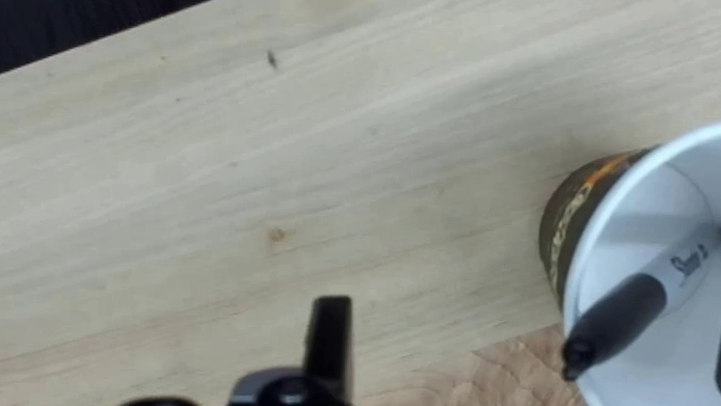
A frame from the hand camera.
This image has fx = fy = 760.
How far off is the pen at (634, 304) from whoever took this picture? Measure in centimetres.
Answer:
17.8 centimetres, roughly.
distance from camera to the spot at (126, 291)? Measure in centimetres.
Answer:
About 29.0 centimetres from the camera.
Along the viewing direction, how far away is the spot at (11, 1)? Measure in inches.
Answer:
Depth: 45.7 inches.
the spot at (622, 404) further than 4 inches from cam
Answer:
Yes.
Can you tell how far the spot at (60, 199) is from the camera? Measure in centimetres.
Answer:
I'd say 28.7 centimetres.
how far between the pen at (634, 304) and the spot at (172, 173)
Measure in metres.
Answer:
Looks like 0.174 metres.
